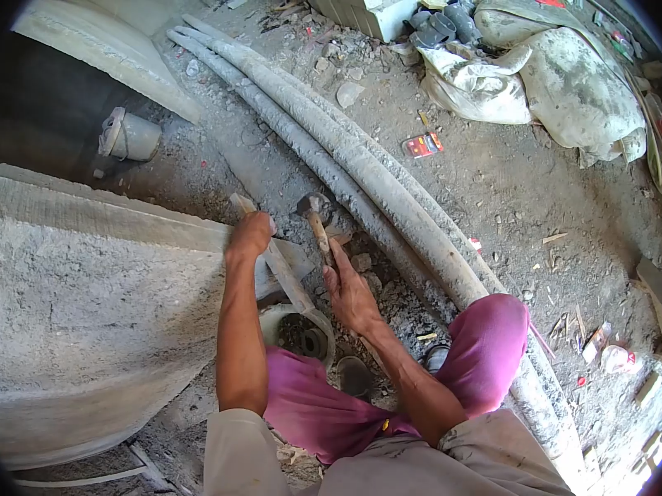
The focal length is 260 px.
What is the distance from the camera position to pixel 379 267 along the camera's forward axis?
2.411 ft

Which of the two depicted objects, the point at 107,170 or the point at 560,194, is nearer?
the point at 560,194

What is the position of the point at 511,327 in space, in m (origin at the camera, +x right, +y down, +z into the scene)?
(0.247, 0.107, 0.271)

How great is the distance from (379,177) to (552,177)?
0.63m

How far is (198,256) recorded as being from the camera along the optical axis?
352 mm

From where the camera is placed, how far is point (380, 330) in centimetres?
34.4

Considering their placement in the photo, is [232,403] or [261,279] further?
[261,279]

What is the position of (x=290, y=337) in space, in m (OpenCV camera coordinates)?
(-0.126, 0.279, 0.755)

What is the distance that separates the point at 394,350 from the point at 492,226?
565 mm

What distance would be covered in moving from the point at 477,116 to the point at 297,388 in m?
0.89

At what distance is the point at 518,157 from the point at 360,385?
88.1cm

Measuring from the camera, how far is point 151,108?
1.54 metres

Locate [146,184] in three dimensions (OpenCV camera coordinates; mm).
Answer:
(-1184, -416, 1285)

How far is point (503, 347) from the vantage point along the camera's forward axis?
27.3 centimetres

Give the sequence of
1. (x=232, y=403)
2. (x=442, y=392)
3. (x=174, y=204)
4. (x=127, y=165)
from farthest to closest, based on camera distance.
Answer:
(x=127, y=165) > (x=174, y=204) > (x=442, y=392) > (x=232, y=403)

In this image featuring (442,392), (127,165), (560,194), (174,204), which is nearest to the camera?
(442,392)

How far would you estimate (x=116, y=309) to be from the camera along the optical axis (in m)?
0.28

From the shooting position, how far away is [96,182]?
5.938ft

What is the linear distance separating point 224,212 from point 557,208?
126.8 centimetres

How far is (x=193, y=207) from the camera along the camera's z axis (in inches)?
43.96

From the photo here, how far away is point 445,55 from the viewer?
2.105ft

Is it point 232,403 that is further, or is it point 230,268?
point 230,268

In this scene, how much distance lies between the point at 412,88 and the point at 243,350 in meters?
0.98
